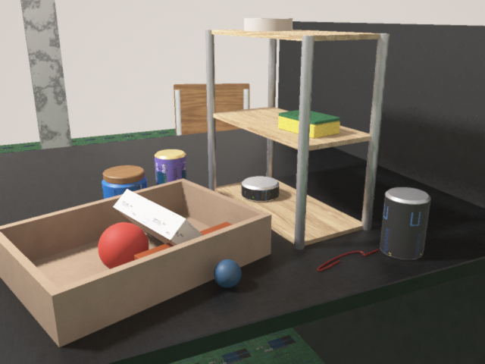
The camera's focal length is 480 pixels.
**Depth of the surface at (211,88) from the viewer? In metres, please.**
Roughly 1.071 meters.

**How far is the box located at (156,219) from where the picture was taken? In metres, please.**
That's 0.780 meters.

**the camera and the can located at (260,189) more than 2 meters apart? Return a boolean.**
false

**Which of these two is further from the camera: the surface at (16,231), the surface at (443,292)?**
It's the surface at (443,292).

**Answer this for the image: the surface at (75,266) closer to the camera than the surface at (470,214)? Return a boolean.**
true

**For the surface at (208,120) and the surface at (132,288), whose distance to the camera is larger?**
My answer is the surface at (208,120).

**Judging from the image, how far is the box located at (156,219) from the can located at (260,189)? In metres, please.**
roughly 0.328 meters

